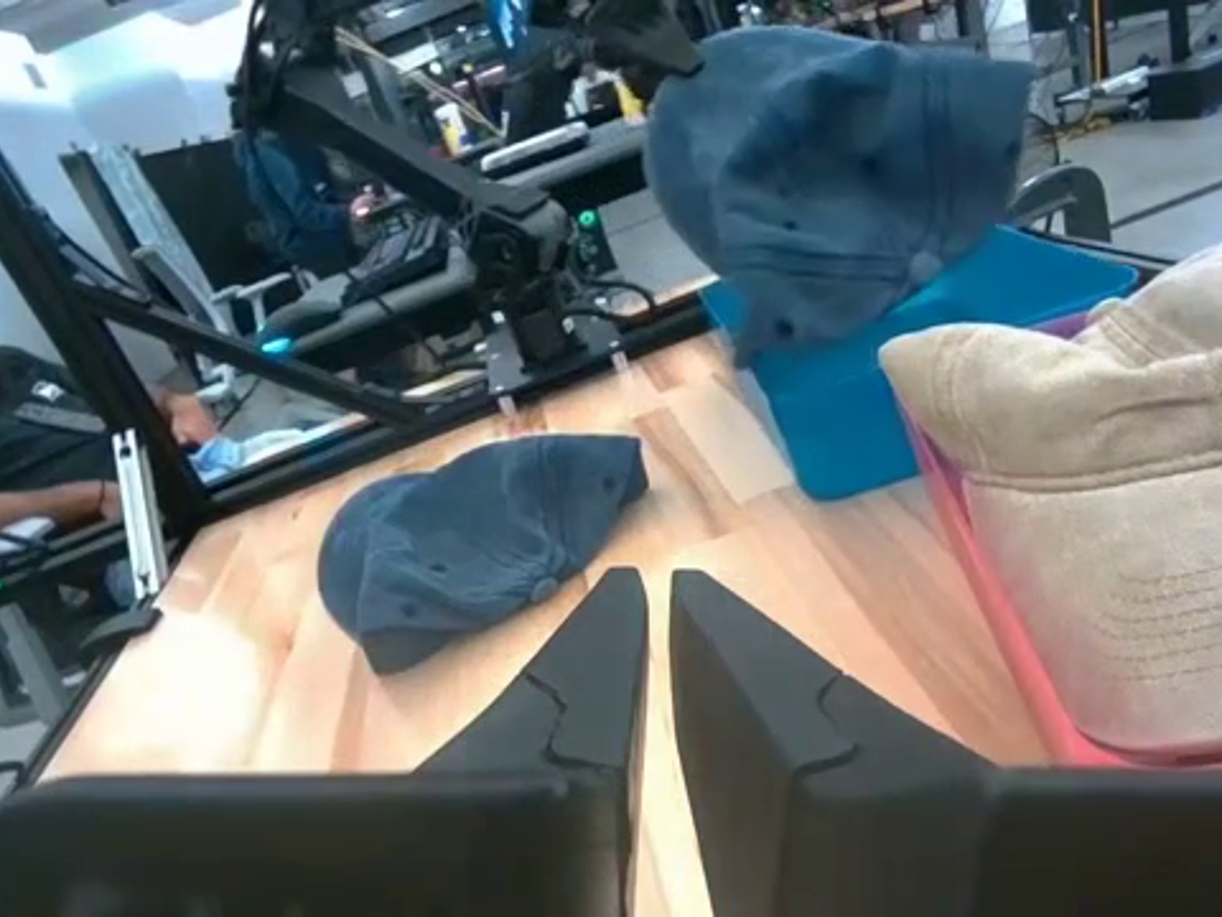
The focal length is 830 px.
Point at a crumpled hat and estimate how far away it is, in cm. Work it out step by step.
Position in the image: (474, 538)
Endpoints: (327, 606), (643, 452)
Size in the image = √((643 − 327)² + (606 − 452)²) = 352 px
Actual size ≈ 20.5 cm
Distance = focal length × actual size ÷ size in the image = 830 × 20.5 ÷ 352 = 48.3 cm
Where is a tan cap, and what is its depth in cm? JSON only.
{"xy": [1200, 485], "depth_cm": 21.5}
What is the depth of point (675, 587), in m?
0.103
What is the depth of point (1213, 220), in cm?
248.0
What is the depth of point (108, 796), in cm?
3.4
